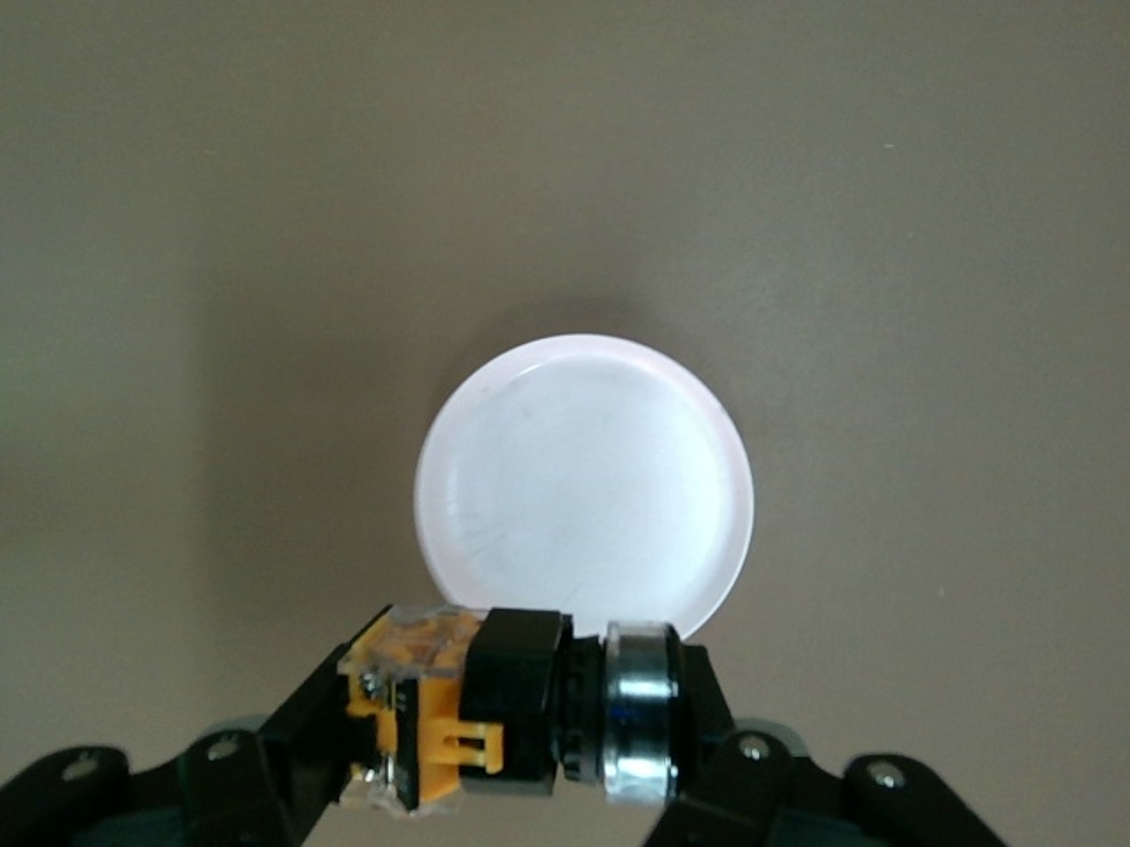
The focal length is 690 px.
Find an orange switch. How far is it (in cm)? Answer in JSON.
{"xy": [504, 706], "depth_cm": 12.5}
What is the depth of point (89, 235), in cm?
42.4
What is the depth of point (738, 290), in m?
0.38
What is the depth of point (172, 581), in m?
0.43
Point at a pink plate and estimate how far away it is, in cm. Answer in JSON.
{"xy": [585, 477], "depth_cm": 38.9}
